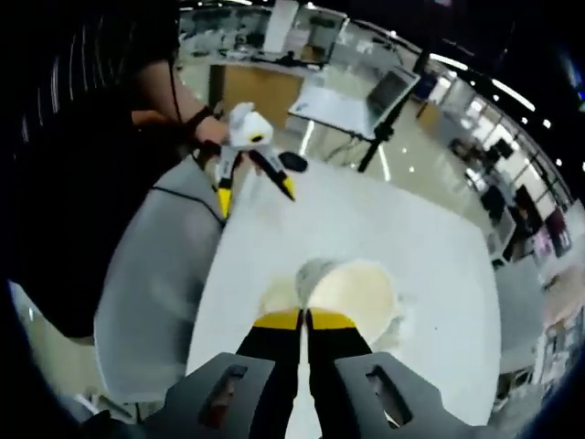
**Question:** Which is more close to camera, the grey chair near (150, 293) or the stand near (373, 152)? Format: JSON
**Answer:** {"answer": "grey chair"}

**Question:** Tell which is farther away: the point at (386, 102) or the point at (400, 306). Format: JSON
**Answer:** {"answer": "point at (386, 102)"}

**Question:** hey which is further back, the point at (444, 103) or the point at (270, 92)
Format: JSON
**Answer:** {"answer": "point at (444, 103)"}

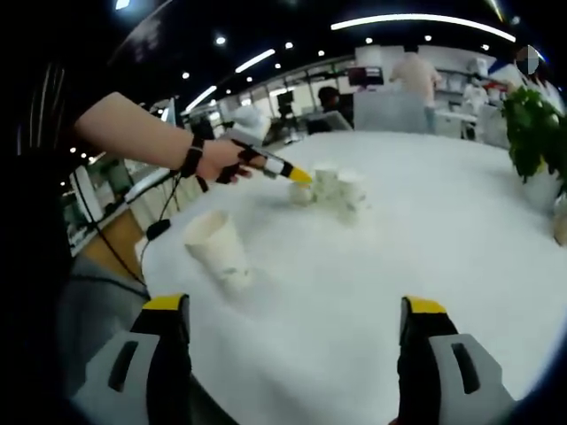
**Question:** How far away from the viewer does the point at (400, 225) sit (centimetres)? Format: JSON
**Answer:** {"answer_cm": 28.1}

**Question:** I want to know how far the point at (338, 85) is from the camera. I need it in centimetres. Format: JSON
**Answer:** {"answer_cm": 420.2}

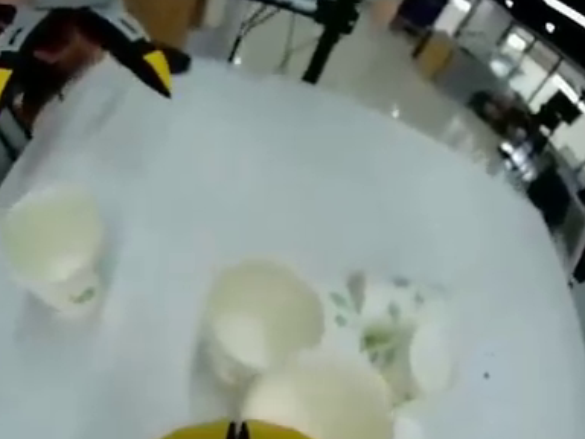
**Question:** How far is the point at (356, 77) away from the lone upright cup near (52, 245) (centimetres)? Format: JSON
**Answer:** {"answer_cm": 331.1}

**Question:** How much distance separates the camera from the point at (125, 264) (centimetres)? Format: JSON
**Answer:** {"answer_cm": 24.2}

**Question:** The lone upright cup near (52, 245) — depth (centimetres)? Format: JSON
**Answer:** {"answer_cm": 16.1}

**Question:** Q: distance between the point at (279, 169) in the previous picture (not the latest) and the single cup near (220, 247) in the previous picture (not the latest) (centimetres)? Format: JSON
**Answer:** {"answer_cm": 19.2}

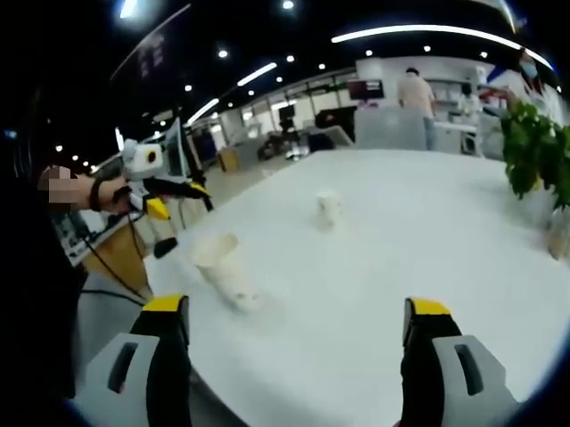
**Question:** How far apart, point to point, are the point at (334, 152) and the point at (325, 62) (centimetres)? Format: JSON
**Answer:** {"answer_cm": 485.0}

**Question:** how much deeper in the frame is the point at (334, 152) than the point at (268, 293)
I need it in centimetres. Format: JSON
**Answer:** {"answer_cm": 82.0}

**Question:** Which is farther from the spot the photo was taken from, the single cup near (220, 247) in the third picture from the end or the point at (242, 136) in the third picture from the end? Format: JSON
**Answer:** {"answer": "point at (242, 136) in the third picture from the end"}

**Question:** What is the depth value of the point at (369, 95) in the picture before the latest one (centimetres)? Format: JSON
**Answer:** {"answer_cm": 285.3}

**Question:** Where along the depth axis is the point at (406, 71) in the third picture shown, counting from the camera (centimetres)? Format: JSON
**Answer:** {"answer_cm": 403.7}

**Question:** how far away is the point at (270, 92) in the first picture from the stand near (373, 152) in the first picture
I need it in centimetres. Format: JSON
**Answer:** {"answer_cm": 146.1}

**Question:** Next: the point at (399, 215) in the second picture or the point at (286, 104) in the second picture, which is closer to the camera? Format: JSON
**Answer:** {"answer": "point at (399, 215) in the second picture"}

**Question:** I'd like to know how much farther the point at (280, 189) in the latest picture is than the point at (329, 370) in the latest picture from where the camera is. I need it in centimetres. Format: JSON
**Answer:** {"answer_cm": 55.7}

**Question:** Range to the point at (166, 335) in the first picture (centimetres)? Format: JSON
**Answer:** {"answer_cm": 25.4}

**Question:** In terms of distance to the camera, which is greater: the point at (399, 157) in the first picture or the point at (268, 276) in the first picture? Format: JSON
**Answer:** {"answer": "point at (399, 157) in the first picture"}

